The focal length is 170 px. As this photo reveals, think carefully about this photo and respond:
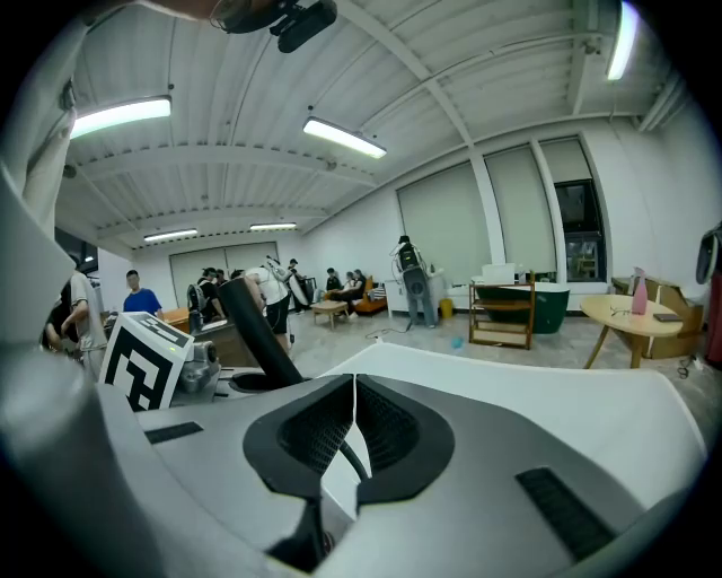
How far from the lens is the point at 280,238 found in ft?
15.92

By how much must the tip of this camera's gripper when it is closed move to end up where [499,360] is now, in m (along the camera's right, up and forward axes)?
(1.338, -0.610, 1.166)

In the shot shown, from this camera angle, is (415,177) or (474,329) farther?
(415,177)

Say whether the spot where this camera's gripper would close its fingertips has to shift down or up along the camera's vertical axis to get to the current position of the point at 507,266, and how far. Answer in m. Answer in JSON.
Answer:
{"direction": "up", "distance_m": 0.285}

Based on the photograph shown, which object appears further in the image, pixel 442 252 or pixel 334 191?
pixel 334 191

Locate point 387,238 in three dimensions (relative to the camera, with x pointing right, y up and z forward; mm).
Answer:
(627, 1097, 3512)

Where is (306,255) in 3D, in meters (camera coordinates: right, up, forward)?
(-1.664, 1.118, 5.317)

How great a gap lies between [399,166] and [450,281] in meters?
2.30

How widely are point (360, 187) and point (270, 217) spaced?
2.14m

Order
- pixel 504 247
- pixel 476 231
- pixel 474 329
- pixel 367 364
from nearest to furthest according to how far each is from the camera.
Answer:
1. pixel 367 364
2. pixel 474 329
3. pixel 504 247
4. pixel 476 231

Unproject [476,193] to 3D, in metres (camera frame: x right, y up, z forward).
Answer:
(1.925, 1.571, 2.226)

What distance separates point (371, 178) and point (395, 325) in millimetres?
2801

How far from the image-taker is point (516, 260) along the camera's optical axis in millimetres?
2025

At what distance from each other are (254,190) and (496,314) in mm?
4289

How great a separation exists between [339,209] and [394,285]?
94.20 inches

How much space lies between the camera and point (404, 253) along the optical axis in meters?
2.44

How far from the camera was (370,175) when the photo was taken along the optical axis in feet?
9.73

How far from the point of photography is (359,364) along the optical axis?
902 mm

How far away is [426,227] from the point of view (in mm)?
2981

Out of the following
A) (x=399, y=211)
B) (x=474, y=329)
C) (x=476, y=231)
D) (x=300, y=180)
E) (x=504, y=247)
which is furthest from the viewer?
(x=399, y=211)

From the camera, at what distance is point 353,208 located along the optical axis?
12.972 ft

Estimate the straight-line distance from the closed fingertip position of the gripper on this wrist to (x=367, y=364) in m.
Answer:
0.91

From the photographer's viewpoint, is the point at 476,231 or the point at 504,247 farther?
the point at 476,231

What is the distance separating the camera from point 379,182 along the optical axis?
3.01 meters

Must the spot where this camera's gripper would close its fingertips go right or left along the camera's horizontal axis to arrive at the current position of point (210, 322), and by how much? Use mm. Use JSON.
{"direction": "left", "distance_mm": 1834}

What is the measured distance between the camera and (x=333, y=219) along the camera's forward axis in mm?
4498

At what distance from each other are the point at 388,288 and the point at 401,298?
319 millimetres
